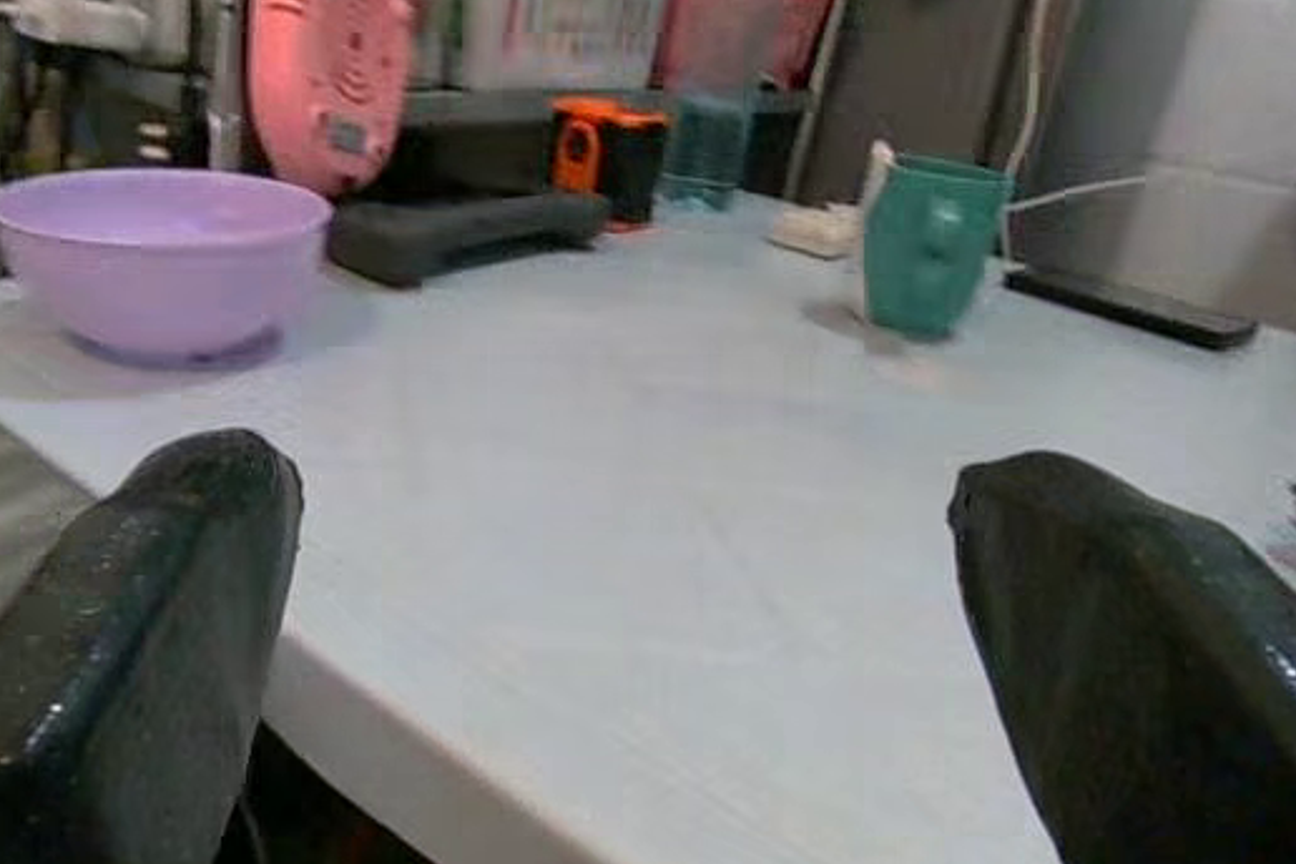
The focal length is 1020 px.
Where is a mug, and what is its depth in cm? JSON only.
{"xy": [930, 239], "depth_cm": 56.5}
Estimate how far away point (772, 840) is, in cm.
23.5
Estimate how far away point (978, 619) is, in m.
0.099
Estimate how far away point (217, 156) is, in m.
0.623
